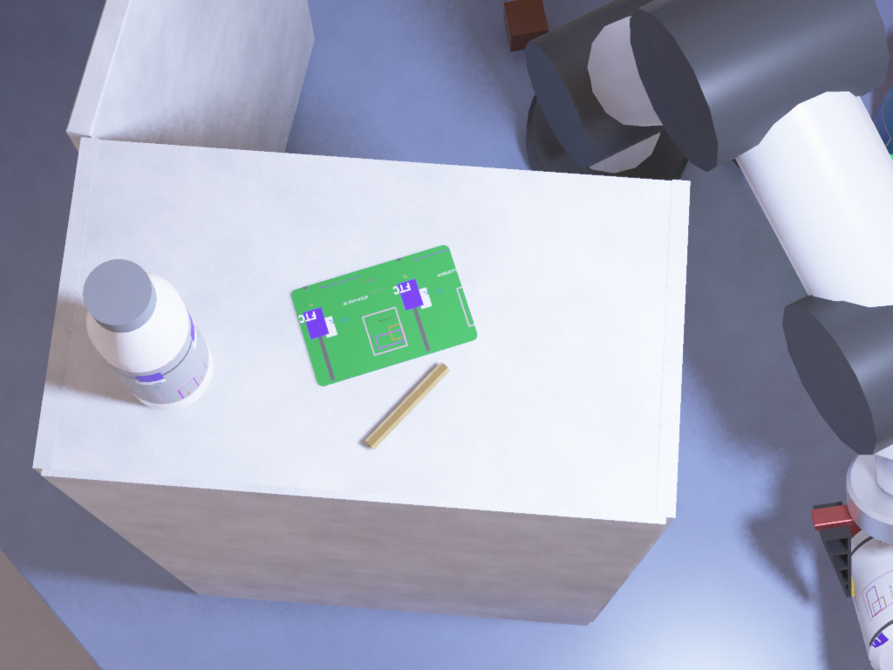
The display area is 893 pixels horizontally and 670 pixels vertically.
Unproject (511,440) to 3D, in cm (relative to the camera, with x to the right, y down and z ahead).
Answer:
(3.3, 5.4, 84.7)

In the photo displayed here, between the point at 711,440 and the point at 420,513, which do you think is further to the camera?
the point at 711,440

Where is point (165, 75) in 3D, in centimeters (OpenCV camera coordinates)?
(-17.0, -15.7, 101.5)

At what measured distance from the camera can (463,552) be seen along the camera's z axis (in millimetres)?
994

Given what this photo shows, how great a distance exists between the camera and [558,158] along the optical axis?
4.650ft

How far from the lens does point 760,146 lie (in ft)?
3.326

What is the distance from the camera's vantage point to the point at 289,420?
2.792ft

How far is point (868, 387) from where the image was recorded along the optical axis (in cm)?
101.3

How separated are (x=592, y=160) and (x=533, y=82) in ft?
0.317

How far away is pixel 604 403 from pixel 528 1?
27.08 inches

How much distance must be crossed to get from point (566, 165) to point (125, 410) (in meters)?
0.648

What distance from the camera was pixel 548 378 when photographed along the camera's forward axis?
856mm

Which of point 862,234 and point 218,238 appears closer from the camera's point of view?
point 218,238

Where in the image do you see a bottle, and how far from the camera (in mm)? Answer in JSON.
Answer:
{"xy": [146, 335], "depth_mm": 747}

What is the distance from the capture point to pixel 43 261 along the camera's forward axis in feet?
4.703

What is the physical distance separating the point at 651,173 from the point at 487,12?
218 millimetres

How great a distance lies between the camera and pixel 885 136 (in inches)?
55.93
